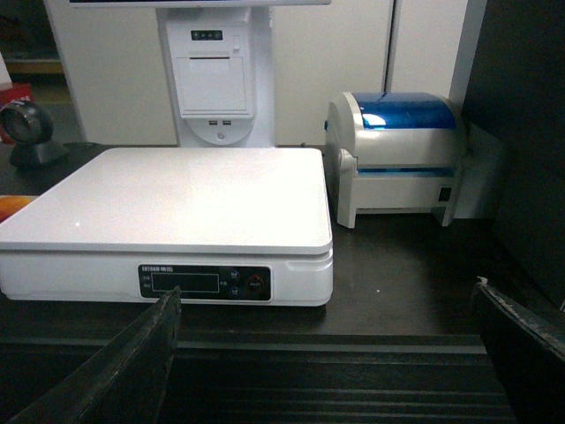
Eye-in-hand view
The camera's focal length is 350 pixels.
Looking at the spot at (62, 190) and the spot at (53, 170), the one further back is the spot at (53, 170).
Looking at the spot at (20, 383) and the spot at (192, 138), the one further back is the spot at (192, 138).
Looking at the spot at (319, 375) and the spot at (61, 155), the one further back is the spot at (61, 155).
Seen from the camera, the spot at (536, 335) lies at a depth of 7.6 centimetres.
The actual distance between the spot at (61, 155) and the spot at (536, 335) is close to 91.7 centimetres.
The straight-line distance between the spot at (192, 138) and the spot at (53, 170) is 33.4 centimetres.
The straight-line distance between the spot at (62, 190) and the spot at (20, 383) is 22.6 centimetres.
